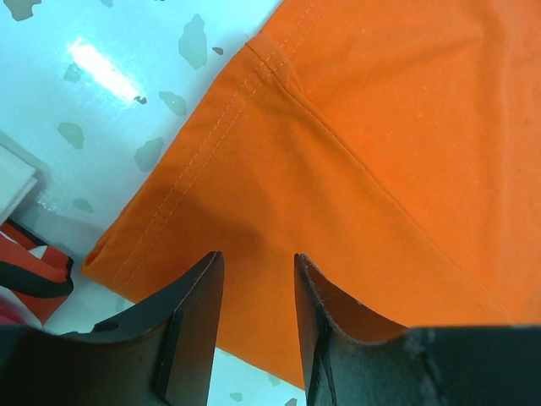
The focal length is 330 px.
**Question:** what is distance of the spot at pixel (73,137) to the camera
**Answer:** 136 mm.

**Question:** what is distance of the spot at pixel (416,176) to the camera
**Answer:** 207 mm.

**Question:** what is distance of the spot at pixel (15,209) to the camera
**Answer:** 132 mm.

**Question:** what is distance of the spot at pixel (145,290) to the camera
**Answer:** 150 mm.

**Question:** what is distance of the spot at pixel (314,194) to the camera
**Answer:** 177 mm.

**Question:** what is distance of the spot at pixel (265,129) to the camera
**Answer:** 160 mm.

